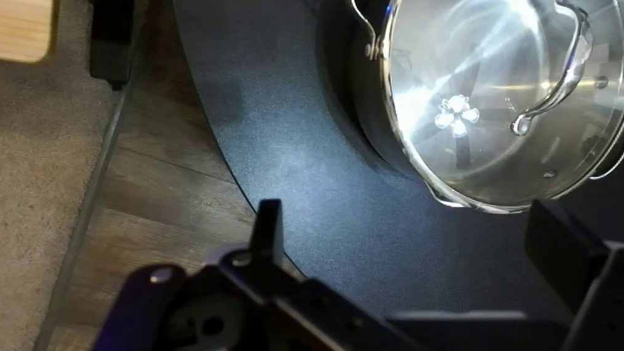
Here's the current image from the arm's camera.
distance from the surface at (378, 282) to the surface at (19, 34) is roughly 411 millimetres
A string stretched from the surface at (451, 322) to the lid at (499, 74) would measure 453 millimetres.
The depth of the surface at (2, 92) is 1042 millimetres.
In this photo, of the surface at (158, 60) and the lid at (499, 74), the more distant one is the surface at (158, 60).
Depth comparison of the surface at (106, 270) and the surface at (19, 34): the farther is the surface at (106, 270).
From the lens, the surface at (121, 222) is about 1142 millimetres away.
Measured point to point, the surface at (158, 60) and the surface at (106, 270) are 538 millimetres apart.
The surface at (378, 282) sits 495 millimetres from the camera.
